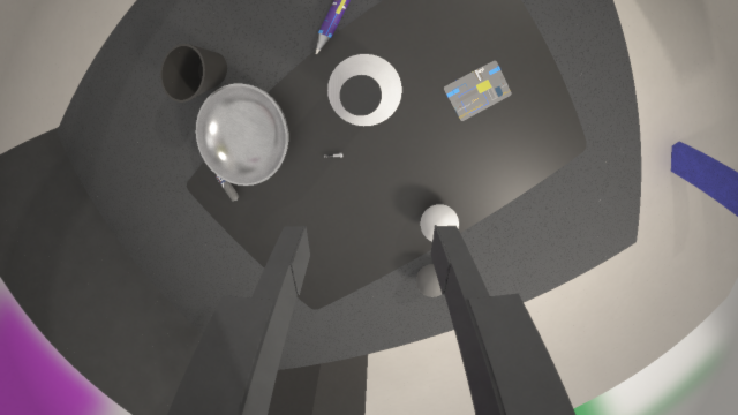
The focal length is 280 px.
the bottle at (364, 90) ↔ the ball at (438, 218) distance = 9 inches
camera range to the card at (477, 90) = 13 inches
the bottle at (364, 90) or the battery at (228, 188) in front = the bottle
real distance the marker at (331, 22) to the spot at pixel (481, 60) = 8 inches
farther item, the bowl at (242, 134) vs the spot at pixel (165, 243) = the spot at pixel (165, 243)
